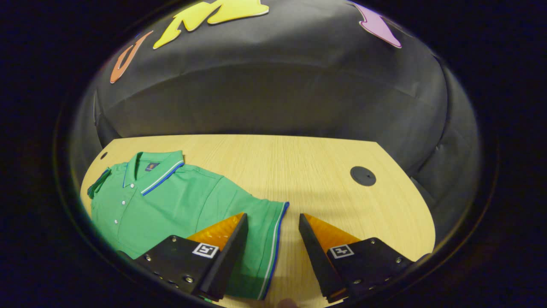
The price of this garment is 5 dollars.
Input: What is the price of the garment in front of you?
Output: 5 dollars
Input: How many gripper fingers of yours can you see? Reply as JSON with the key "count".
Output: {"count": 2}
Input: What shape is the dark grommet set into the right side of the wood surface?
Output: It is round.
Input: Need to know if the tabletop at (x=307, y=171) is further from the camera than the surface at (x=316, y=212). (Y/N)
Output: Y
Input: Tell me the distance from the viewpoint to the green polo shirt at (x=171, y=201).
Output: ~15 cm
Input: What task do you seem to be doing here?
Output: I seem to be handling a green polo shirt on a table, perhaps to fold it or lay it flat.
